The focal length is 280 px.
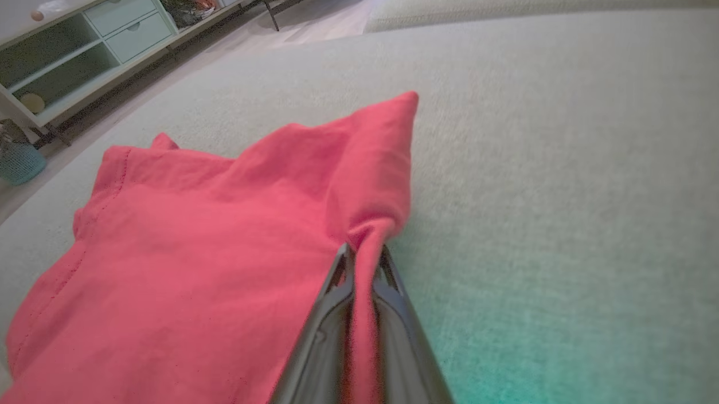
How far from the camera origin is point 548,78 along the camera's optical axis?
18.0cm

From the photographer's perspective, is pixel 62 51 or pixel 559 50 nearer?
pixel 559 50

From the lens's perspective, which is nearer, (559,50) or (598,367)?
(598,367)

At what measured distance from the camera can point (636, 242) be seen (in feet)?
0.345

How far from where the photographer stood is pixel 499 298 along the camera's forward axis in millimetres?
107

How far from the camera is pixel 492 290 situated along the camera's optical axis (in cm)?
11.0

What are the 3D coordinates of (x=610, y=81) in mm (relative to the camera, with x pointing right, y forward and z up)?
(150, 163, 72)

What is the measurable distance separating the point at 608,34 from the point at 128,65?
6.817 ft

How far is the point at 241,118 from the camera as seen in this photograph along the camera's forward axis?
0.855ft

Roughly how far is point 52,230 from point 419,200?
0.311 metres

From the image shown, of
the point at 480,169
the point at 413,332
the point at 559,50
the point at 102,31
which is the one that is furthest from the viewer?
the point at 102,31

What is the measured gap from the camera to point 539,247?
114mm

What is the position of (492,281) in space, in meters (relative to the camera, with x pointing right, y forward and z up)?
(0.053, 0.111, -0.031)

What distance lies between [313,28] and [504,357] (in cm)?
184.9

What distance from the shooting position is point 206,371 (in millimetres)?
98

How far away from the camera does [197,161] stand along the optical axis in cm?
17.2

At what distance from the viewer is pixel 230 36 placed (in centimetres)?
189.1

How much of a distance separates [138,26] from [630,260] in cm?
220.6

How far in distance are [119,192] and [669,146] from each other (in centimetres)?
30.4

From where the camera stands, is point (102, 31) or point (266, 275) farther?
point (102, 31)

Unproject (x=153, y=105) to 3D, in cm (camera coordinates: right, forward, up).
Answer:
(-28.3, 37.8, 13.3)

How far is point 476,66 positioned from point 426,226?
14.9 centimetres

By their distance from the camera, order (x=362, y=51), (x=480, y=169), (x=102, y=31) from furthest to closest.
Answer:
(x=102, y=31)
(x=362, y=51)
(x=480, y=169)
